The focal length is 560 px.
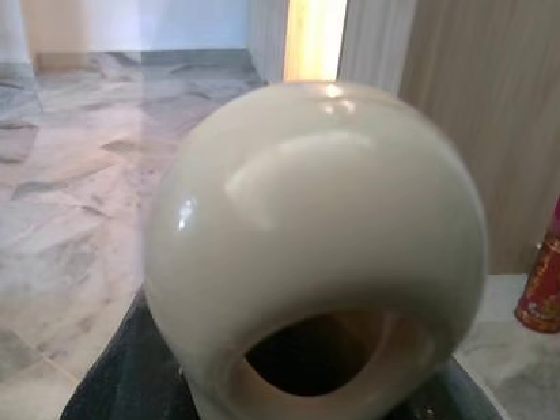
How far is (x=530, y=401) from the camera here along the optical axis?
3.551 ft

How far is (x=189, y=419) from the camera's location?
0.197ft

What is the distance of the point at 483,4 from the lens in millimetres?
1083

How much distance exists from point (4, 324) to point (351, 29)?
3.523 feet

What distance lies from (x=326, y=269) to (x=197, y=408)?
0.021 m

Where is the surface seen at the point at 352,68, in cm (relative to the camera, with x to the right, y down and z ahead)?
(17.5, -34.5, 142.2)

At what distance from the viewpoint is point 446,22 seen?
109.1 cm

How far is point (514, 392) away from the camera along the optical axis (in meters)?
1.100

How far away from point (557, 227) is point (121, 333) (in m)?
1.247

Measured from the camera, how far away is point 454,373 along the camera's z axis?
0.068 meters

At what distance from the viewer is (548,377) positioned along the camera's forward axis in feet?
3.748

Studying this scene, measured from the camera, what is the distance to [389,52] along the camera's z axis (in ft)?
3.987

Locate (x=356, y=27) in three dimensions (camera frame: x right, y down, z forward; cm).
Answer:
(18.1, -43.5, 139.9)

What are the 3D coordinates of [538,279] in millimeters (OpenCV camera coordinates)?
(545, 149, 1228)

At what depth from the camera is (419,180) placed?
0.193ft
